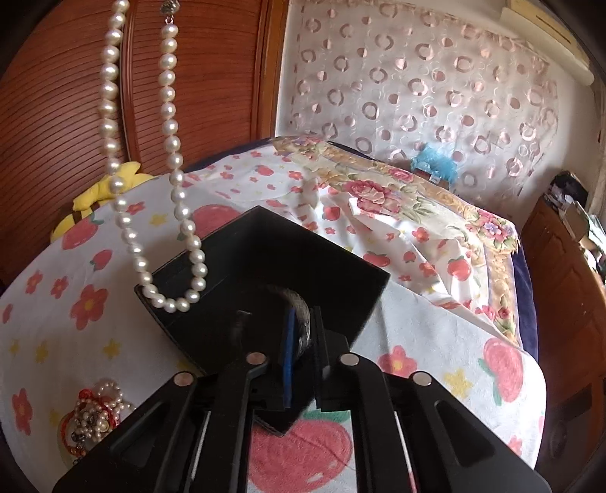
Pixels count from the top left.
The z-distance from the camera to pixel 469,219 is 0.895 m.
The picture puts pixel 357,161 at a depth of 1.137 m.
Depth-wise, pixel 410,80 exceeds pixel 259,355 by 1.145 m.
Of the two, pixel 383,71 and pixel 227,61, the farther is pixel 383,71.
